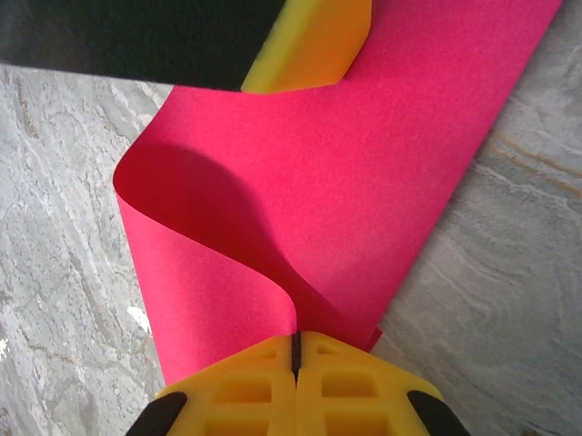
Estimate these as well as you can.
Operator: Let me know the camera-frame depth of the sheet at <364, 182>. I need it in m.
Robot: 0.089 metres.
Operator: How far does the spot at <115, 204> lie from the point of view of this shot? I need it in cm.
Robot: It's about 13.9 centimetres away.
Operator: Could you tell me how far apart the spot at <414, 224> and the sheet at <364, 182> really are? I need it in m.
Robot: Around 0.016 metres.
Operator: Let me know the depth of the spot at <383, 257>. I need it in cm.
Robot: Estimated at 8.8 centimetres.
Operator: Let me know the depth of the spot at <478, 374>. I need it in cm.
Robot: It's roughly 7.9 centimetres from the lens.
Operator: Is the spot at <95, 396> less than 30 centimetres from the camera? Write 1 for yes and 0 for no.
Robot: 1
